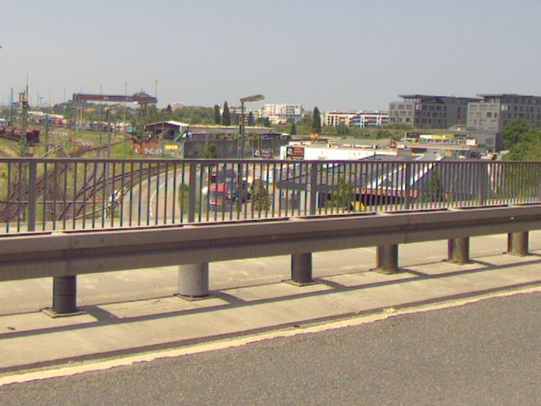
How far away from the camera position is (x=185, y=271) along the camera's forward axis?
6590 mm

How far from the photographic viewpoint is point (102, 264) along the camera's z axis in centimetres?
574

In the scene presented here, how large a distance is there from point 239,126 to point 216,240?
18.4m

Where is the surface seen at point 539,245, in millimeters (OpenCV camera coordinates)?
(3446, 498, 10813)

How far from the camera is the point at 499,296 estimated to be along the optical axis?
793 cm

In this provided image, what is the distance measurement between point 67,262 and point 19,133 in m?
55.4

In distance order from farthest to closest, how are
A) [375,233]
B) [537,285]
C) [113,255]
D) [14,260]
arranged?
1. [537,285]
2. [375,233]
3. [113,255]
4. [14,260]

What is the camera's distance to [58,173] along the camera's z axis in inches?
341

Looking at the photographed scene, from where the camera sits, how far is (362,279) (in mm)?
7906

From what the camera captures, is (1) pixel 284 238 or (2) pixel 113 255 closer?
(2) pixel 113 255

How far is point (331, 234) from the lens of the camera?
7.47 m

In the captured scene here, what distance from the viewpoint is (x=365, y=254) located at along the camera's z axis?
9204 millimetres

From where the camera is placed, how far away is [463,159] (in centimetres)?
1477

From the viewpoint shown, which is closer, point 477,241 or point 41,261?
point 41,261

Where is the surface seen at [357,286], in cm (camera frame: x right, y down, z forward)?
(80, 76, 760)

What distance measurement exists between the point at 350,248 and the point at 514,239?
88.4 inches

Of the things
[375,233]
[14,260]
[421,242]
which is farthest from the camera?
[421,242]

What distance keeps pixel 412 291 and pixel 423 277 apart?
22.3 inches

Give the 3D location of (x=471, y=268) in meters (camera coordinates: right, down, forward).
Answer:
(2.15, 0.67, 8.91)

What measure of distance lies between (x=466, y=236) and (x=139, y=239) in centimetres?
636

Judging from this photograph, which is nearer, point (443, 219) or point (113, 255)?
point (113, 255)

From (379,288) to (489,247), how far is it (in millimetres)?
3154

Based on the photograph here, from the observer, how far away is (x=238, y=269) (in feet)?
25.5
